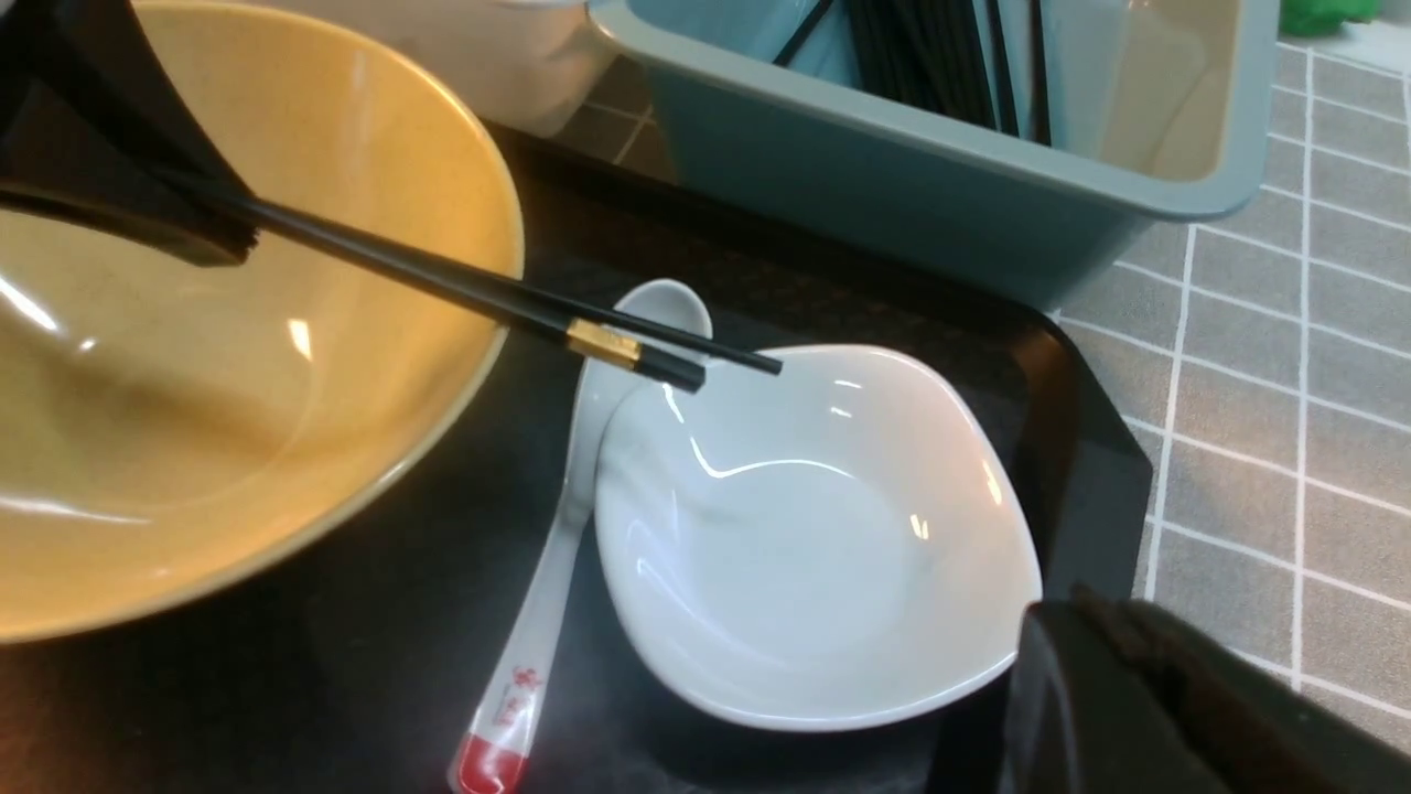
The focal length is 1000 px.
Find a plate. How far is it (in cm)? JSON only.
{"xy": [816, 540], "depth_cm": 32.1}
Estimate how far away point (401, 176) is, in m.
0.33
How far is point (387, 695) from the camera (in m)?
0.29
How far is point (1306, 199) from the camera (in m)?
0.45
